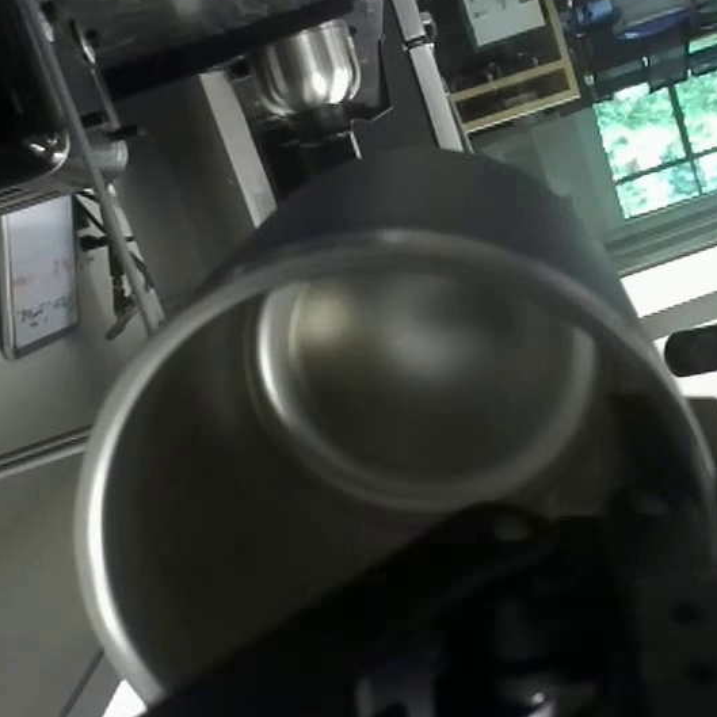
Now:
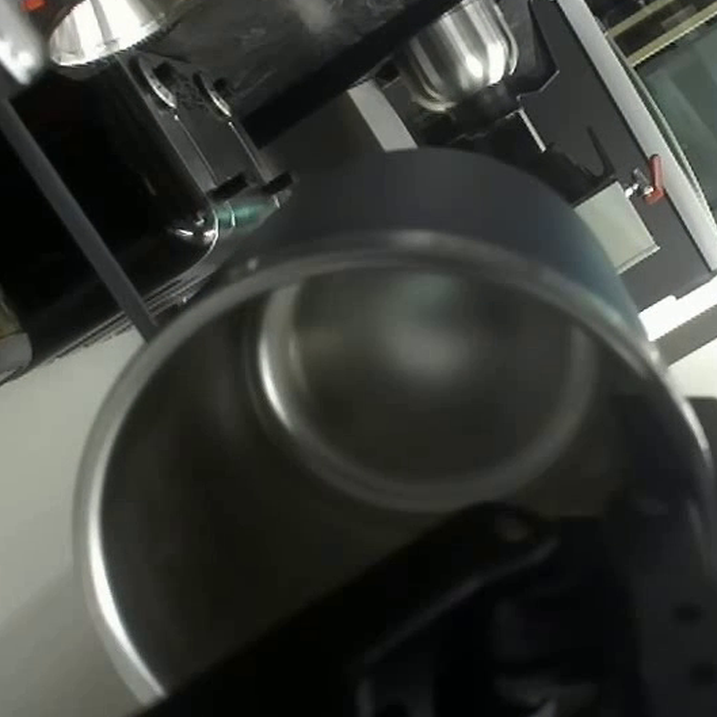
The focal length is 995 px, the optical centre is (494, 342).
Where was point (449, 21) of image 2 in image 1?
[305, 38]
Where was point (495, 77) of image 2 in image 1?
[335, 98]
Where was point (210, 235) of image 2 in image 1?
[59, 156]
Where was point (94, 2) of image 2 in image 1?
out of view
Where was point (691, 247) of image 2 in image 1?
hidden
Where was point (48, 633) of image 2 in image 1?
out of view
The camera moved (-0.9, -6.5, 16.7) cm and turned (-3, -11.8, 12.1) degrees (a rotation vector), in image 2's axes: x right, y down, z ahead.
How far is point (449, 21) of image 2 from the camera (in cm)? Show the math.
In image 1: (305, 38)
Lens distortion: small
Without the rotation = (305, 38) rotated by (3, 11.8, -12.1) degrees = (445, 13)
Disparity in y = 13 - 21 = -8 px, too small to triangulate
Depth ≈ 136.1 cm
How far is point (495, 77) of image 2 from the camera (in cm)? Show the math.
In image 1: (335, 98)
Lens distortion: small
Without the rotation = (335, 98) rotated by (3, 11.8, -12.1) degrees = (486, 64)
Disparity in y = 64 - 77 = -13 px
Pixels from centre = 64 - 342 = -278 px
Depth = (focal length · move down - pixels from centre · move ahead) / disparity = (995 · (-6.5) - (-278) · 16.7) / (-13) = (-6467.5 - (-4642.6)) / (-13) = -1824.9 / (-13) = 140.4 cm
